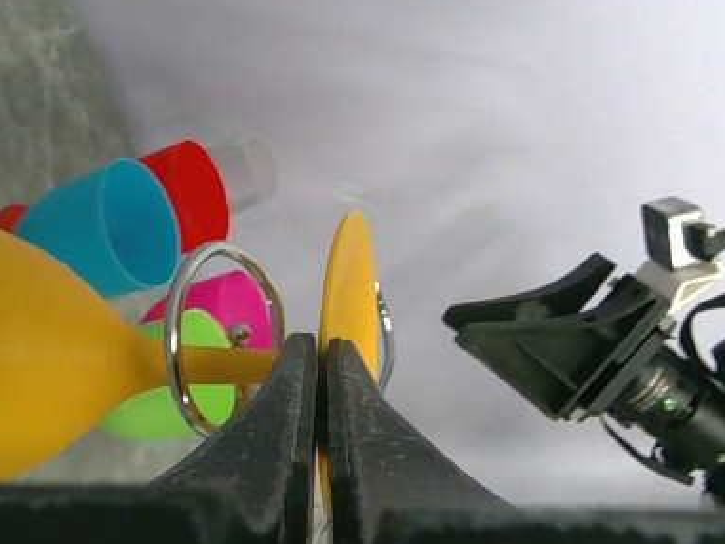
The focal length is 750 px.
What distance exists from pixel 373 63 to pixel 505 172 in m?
0.18

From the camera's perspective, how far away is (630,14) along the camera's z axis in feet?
2.31

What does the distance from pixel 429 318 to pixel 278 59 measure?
335 mm

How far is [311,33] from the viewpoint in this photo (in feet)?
2.45

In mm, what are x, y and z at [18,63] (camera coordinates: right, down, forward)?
(-304, -184, 636)

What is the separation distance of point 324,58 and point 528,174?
0.24 metres

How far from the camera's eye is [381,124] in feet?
2.55

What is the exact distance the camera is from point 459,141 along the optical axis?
0.77 meters

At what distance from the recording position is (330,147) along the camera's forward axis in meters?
0.80

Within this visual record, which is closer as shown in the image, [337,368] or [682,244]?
[337,368]

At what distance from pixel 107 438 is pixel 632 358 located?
431 millimetres

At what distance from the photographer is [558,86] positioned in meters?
0.74

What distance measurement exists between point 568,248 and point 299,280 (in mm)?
302

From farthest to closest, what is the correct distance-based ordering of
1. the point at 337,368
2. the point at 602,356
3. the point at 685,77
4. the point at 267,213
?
1. the point at 267,213
2. the point at 685,77
3. the point at 602,356
4. the point at 337,368

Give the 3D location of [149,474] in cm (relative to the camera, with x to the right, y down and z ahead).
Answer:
(-19.6, 18.6, 68.0)

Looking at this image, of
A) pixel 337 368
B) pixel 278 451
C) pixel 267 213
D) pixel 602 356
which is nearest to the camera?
pixel 278 451

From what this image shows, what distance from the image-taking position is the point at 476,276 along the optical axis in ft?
2.74

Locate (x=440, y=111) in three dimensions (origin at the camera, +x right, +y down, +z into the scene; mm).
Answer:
(80, -165, 764)

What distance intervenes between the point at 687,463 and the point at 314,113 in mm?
485

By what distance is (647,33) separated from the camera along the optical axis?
0.71 metres

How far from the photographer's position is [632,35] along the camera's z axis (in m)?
0.71

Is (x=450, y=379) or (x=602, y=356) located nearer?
(x=602, y=356)

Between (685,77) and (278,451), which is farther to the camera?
(685,77)
